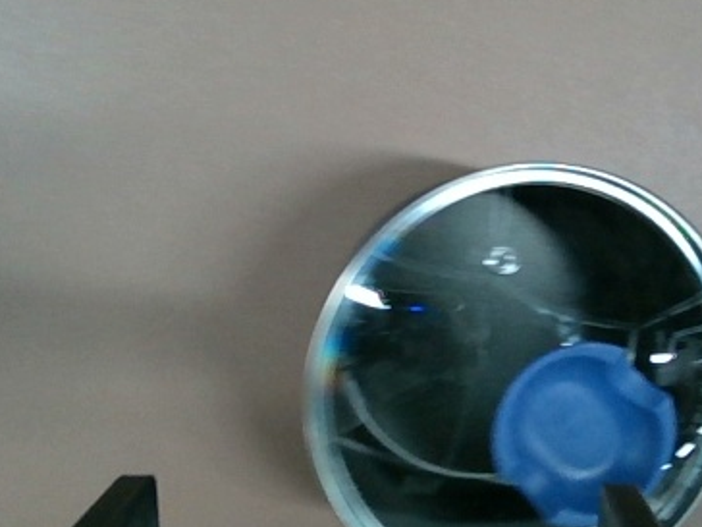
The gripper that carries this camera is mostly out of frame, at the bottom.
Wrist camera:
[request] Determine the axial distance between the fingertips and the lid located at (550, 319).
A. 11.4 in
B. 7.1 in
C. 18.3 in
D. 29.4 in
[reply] B.
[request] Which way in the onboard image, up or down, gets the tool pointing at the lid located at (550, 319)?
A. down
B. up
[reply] B.
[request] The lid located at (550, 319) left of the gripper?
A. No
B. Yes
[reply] A.
